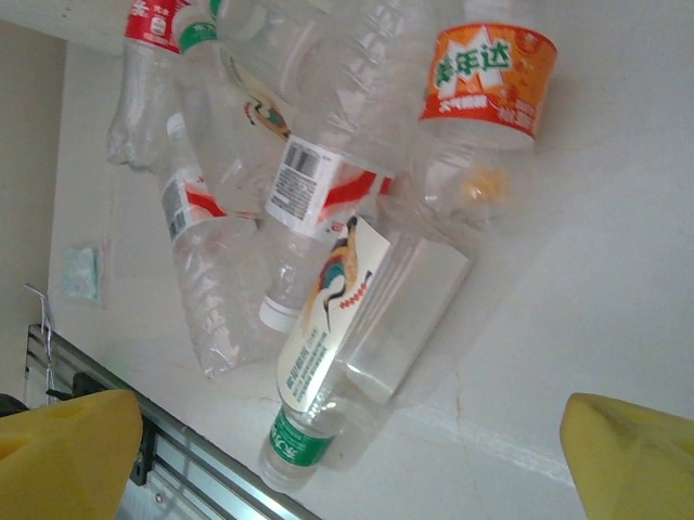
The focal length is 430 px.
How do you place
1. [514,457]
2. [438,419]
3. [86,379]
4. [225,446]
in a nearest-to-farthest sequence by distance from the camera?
[514,457] → [438,419] → [225,446] → [86,379]

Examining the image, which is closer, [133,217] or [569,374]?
[569,374]

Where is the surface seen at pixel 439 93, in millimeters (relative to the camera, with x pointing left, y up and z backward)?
(-43, 76, -195)

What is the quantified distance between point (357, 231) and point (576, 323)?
0.385 feet

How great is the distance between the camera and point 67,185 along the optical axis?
24.26 inches

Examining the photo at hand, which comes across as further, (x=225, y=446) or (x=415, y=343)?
(x=225, y=446)

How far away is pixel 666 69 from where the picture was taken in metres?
0.189

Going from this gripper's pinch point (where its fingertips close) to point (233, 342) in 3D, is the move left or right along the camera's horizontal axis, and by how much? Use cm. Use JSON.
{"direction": "left", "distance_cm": 7.7}

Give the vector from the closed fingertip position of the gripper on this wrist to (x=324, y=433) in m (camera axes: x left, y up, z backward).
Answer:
(0.014, -0.073, -0.166)

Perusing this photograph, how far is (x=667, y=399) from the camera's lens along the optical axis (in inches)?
7.30

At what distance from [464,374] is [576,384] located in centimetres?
5.8

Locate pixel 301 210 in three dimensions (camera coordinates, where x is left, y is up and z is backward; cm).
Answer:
(2.4, 2.8, -24.1)

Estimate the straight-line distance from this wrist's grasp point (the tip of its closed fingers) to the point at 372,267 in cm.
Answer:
11.8

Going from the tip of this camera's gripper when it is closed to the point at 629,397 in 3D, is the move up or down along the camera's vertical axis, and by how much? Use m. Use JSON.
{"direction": "down", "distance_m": 0.030}

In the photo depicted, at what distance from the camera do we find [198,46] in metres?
0.331

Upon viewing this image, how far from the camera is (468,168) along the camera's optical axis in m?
0.199

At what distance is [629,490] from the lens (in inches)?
2.87

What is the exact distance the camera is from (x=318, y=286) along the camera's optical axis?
239 mm

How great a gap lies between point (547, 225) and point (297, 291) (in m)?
0.147

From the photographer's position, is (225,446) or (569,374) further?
(225,446)

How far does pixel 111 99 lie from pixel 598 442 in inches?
24.24

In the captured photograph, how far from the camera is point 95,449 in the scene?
0.262 ft

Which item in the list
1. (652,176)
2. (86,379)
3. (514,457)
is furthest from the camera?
(86,379)

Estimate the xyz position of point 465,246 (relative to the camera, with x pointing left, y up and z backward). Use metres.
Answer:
(-0.069, 0.008, -0.245)

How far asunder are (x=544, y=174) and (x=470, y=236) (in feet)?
0.165

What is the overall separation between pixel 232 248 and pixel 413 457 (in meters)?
0.187

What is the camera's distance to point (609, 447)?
0.078 metres
